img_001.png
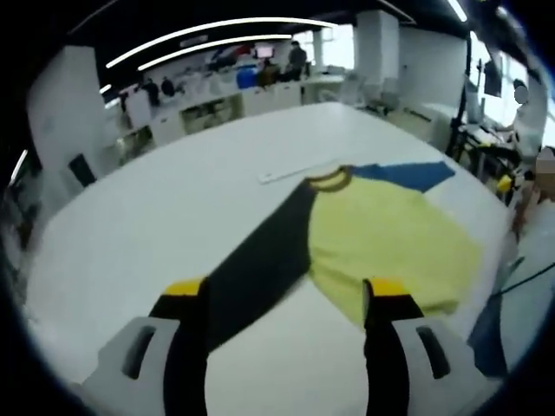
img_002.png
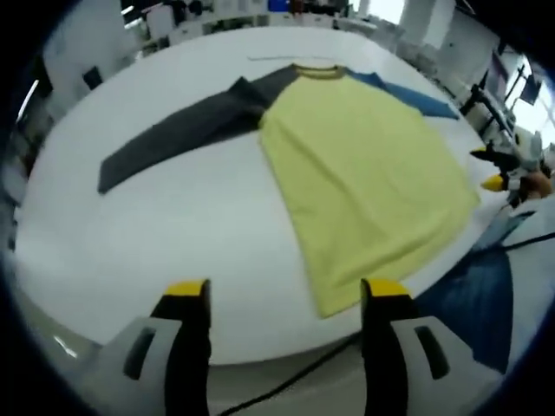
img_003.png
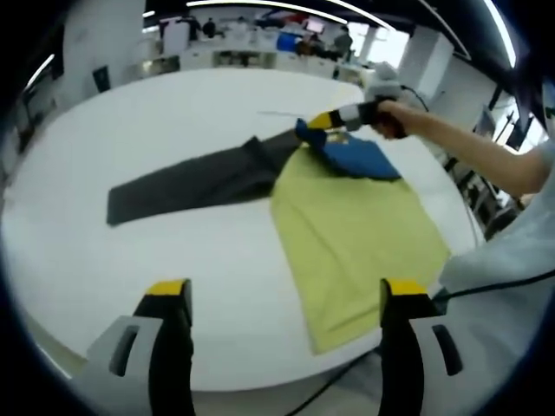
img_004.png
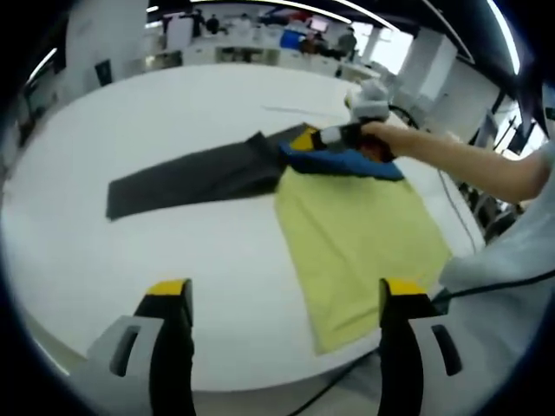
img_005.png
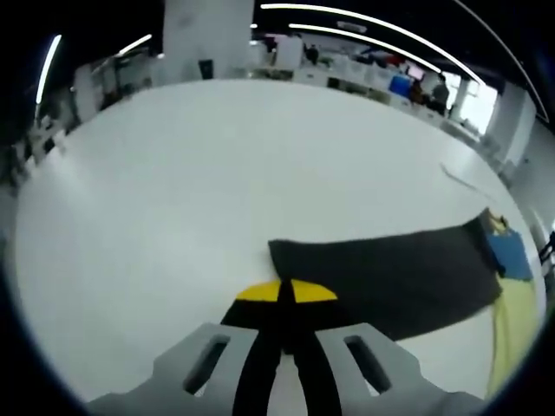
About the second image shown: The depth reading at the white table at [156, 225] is 17.6 cm.
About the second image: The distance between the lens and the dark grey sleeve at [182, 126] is 24.4 cm.
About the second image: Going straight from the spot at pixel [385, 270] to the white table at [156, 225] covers 25.9 cm.
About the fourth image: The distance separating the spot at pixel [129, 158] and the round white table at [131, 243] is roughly 19.8 cm.
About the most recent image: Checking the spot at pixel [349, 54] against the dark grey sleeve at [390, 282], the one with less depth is the dark grey sleeve at [390, 282].
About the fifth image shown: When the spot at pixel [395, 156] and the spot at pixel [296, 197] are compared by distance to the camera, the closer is the spot at pixel [296, 197].
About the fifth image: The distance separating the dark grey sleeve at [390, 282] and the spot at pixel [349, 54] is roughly 675.3 cm.
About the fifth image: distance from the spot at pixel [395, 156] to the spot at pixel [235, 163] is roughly 28.6 cm
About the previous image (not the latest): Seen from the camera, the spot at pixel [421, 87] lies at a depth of 245.3 cm.
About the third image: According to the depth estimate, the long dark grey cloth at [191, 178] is 28.7 cm from the camera.
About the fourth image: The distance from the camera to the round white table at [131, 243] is 18.7 cm.
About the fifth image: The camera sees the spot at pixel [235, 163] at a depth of 22.5 cm.
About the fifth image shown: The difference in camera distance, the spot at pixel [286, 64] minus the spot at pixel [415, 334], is 164.5 cm.
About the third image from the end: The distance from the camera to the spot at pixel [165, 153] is 31.3 cm.
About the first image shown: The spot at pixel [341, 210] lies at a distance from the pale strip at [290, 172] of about 18.4 cm.
